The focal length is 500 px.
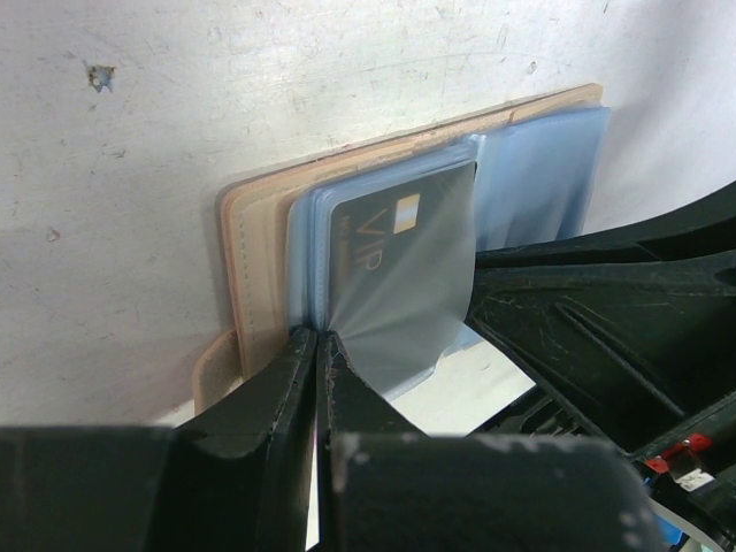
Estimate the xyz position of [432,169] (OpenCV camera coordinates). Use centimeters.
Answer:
(1.8, -3.0, 14.4)

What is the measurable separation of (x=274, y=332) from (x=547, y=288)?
8.7cm

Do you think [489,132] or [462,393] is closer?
[489,132]

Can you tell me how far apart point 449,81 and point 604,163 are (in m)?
0.124

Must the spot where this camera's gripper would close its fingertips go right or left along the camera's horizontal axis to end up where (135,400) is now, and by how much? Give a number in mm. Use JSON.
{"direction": "left", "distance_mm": 45}

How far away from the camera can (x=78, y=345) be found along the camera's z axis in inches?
4.20

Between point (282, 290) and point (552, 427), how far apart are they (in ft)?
0.991

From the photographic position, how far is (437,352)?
0.600ft

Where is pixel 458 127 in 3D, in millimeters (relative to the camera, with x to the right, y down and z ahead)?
(27, -45, 153)

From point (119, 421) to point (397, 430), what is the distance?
0.278 feet

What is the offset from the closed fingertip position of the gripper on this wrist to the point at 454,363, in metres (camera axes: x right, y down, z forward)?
(0.056, 0.023, 0.090)

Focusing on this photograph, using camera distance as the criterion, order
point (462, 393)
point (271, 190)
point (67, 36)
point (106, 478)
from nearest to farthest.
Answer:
1. point (106, 478)
2. point (67, 36)
3. point (271, 190)
4. point (462, 393)

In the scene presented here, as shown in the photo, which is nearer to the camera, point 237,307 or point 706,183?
point 237,307

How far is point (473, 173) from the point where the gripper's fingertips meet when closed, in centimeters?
6.9

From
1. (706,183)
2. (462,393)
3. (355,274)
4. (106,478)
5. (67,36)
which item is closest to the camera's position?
(106,478)

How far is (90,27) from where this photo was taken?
8.1 cm

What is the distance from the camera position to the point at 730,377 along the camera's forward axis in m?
0.150

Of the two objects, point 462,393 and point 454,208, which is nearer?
point 454,208

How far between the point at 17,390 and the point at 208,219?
56 millimetres

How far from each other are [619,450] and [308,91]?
0.144 metres

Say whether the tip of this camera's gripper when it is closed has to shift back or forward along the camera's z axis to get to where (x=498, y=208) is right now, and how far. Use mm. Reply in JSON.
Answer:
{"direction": "forward", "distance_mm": 31}

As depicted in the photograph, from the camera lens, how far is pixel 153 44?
0.088 meters

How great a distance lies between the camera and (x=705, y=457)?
16.1 cm

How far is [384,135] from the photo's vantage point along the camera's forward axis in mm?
137

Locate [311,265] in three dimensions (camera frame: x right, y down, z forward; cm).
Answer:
(-1.6, -0.3, 13.5)

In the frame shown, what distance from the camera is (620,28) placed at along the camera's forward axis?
18.8cm

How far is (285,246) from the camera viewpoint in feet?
0.426
